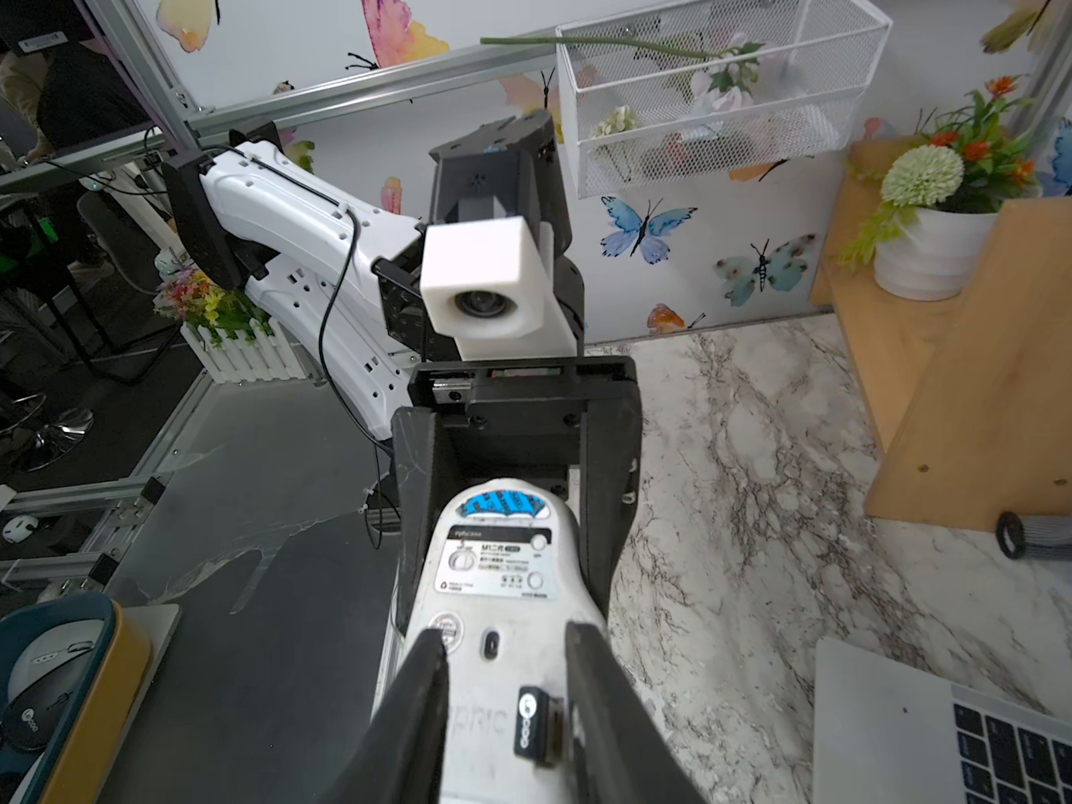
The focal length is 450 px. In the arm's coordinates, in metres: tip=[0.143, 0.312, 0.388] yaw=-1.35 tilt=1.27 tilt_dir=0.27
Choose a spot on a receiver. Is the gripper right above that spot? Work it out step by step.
Receiver: pixel (538, 724)
Spot straight below the gripper: (518, 699)
Offset right in the picture ≈ 0.005 m
Offset up in the picture ≈ -0.005 m
Picture right, in the arm's axes = (cos(yaw), sin(yaw)) = (cos(-1.35), sin(-1.35)) = (0.219, -0.976)
Picture up, in the arm's axes = (-sin(yaw), cos(yaw)) = (0.976, 0.219)
Move = offset right · picture right + offset up · picture up = 0.005 · (0.219, -0.976) + (-0.005) · (0.976, 0.219) = (-0.004, -0.006) m
Goal = tip + move = (0.143, 0.312) + (-0.004, -0.006) = (0.139, 0.306) m
Distance to move = √((-0.004)² + (-0.006)²) = 0.007 m
Lined up (within 0.02 m)? 0.007 < 0.02, so yes
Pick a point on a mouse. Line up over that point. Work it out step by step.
Mouse: pixel (496, 593)
Spot straight below the gripper: (518, 699)
Offset right in the picture ≈ -0.006 m
Offset up in the picture ≈ 0.029 m
Picture right, in the arm's axes = (cos(yaw), sin(yaw)) = (cos(-1.35), sin(-1.35)) = (0.219, -0.976)
Picture up, in the arm's axes = (-sin(yaw), cos(yaw)) = (0.976, 0.219)
Move = offset right · picture right + offset up · picture up = -0.006 · (0.219, -0.976) + 0.029 · (0.976, 0.219) = (0.027, 0.012) m
Goal = tip + move = (0.143, 0.312) + (0.027, 0.012) = (0.170, 0.324) m
Distance to move = √(0.027² + 0.012²) = 0.030 m
Lined up to begin with (within 0.02 m)? 0.030 ≥ 0.02, so no
